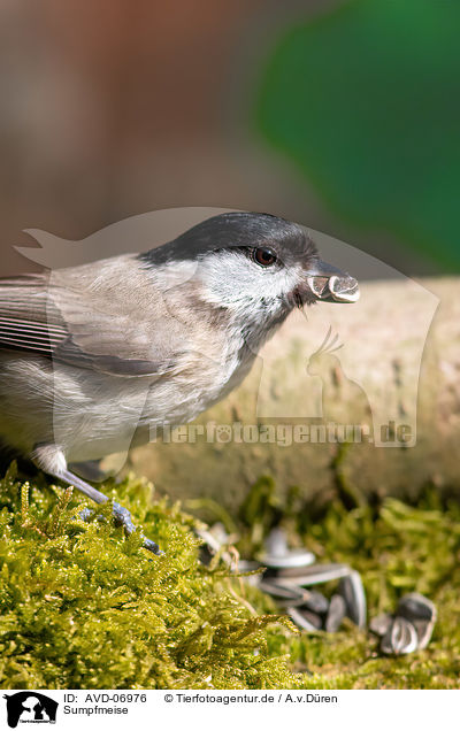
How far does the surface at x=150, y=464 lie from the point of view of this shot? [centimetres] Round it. It's 16 cm away.
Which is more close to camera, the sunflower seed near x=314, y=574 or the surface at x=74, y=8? Should be the sunflower seed near x=314, y=574.
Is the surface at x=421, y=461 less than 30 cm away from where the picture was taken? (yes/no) Yes.
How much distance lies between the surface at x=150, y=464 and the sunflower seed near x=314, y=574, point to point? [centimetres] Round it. ~4 cm
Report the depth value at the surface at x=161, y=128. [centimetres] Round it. 17 cm or so.
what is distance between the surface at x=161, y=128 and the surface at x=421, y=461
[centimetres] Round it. roughly 8 cm
